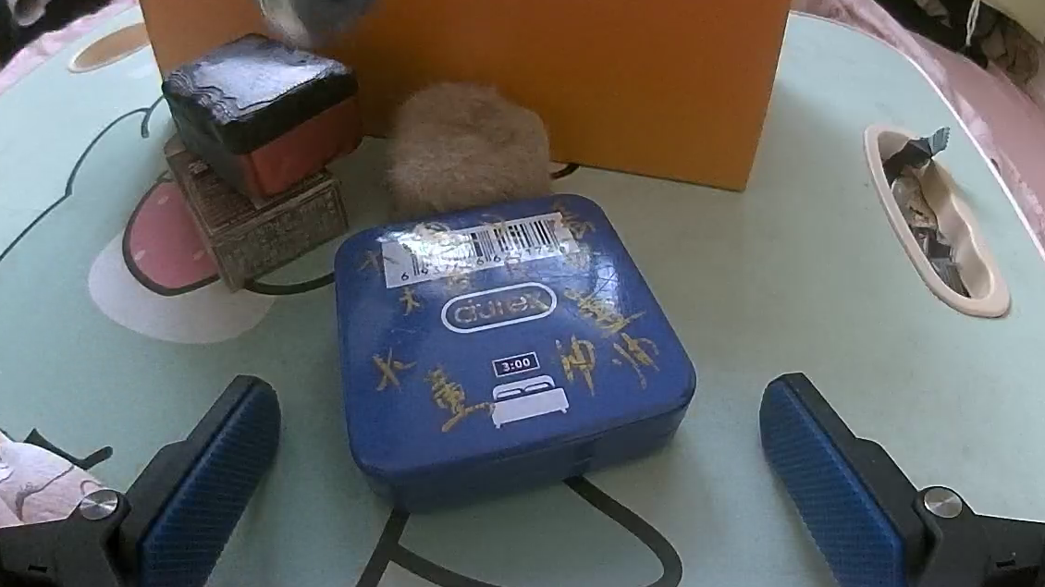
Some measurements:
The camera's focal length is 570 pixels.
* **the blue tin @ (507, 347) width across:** 63 millimeters
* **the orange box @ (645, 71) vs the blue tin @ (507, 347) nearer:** The blue tin
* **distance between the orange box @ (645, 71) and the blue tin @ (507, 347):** 90 millimeters
